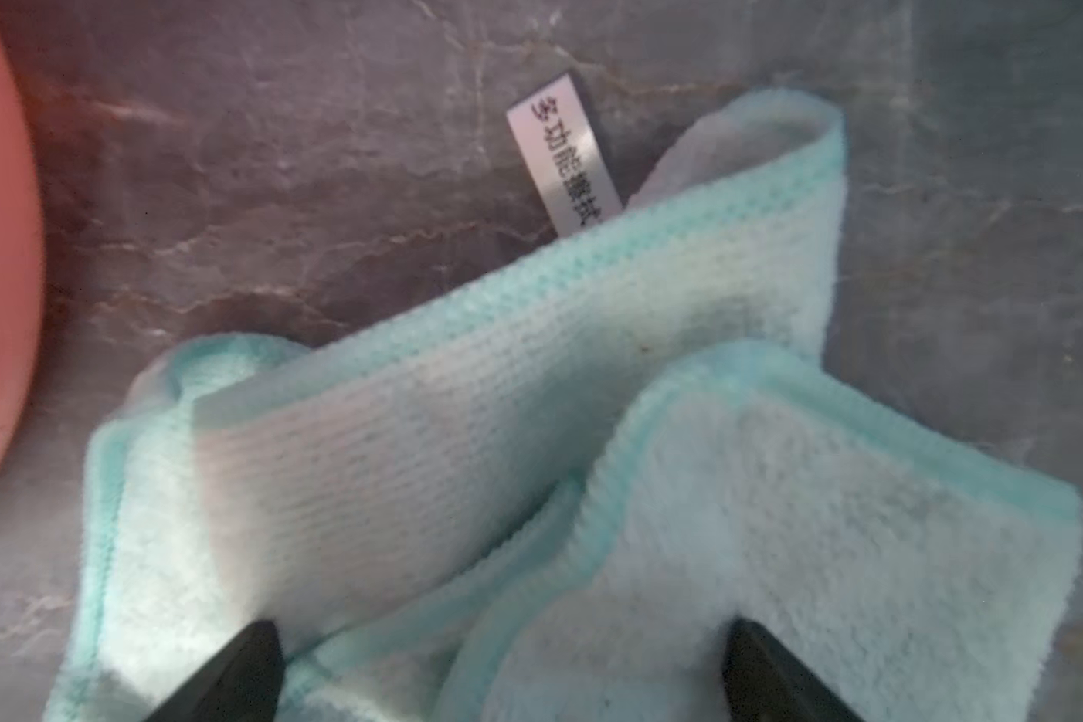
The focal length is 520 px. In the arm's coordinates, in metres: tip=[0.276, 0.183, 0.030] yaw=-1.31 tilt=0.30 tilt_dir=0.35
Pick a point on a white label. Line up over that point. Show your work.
White label: at (548, 117)
Where the gripper would land: (522, 609)
Error right in the image ~ 0.003 m
Error up in the image ~ 0.090 m
Image right, in the arm's axes = (cos(yaw), sin(yaw)) = (cos(-1.31), sin(-1.31)) = (0.258, -0.966)
Image up, in the arm's axes = (-sin(yaw), cos(yaw)) = (0.966, 0.258)
Move = error right * image right + error up * image up = 0.003 * (0.258, -0.966) + 0.090 * (0.966, 0.258) = (0.088, 0.020) m
New position = tip + move = (0.276, 0.183) + (0.088, 0.020) = (0.364, 0.203) m
Distance to move = sqrt(0.088**2 + 0.020**2) = 0.090 m
Already lined up (within 0.02 m)? 0.090 >= 0.02, so no
